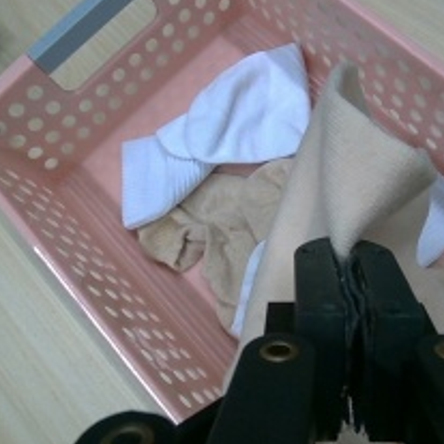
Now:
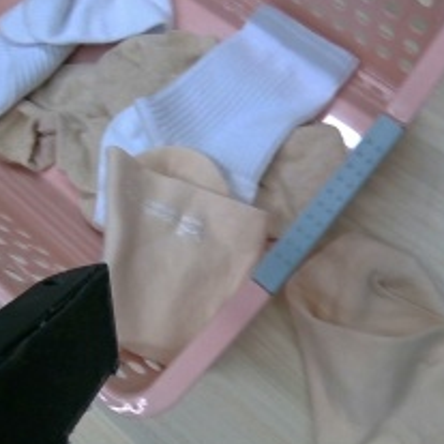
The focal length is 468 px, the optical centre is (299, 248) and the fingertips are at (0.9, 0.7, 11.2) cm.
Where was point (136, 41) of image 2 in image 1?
[279, 165]
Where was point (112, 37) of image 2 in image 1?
[258, 159]
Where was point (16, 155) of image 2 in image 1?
[164, 256]
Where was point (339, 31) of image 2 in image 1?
out of view
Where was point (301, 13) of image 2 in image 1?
[436, 157]
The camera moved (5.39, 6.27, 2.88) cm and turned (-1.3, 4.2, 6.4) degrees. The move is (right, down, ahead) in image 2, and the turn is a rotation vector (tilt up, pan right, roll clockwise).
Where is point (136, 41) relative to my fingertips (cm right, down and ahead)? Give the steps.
In image 1: (279, 165)
Lens distortion: small
Corrected for the turn = (279, 165) rotated by (1.3, -4.2, -6.4) degrees = (235, 158)
Parallax in y = 158 − 41 = 117 px
Pixels from centre = 158 − 248 = -90 px
Depth = (focal length × move down − pixels from centre × move ahead) ÷ parallax = (468 × 6.27 − (-90) × 2.88) ÷ 117 = (2934.36 − (-259.2)) ÷ 117 = 3193.56 ÷ 117 = 27.3 cm
Right of the camera = (x − centre x) × depth ÷ focal length = (136 − 299) × 27.3 ÷ 468 = -9.5 cm
Down from the camera = (y − centre y) × depth ÷ focal length = (41 − 248) × 27.3 ÷ 468 = -12.1 cm
From the fingertips = (right, down, depth) − fingertips = (-9.5, -12.1, 27.3) − (0.9, 0.7, 11.2) = (-10.4, -12.8, 16.1) cm
Between the fingers? no
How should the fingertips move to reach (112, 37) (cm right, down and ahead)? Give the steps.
In image 1: (258, 159)
Lens distortion: small
Corrected for the turn = (258, 159) rotated by (1.3, -4.2, -6.4) degrees = (212, 154)
Parallax in y = 154 − 37 = 117 px
Pixels from centre = 154 − 248 = -94 px
Depth = (focal length × move down − pixels from centre × move ahead) ÷ parallax = (468 × 6.27 − (-94) × 2.88) ÷ 117 = (2934.36 − (-270.72)) ÷ 117 = 3205.08 ÷ 117 = 27.4 cm
Right of the camera ≈ -11.0 cm
Down from the camera ≈ -12.5 cm
From the fingertips = (right, down, depth) − fingertips = (-11.0, -12.5, 27.4) − (0.9, 0.7, 11.2) = (-11.9, -13.2, 16.2) cm
Between the fingers? no
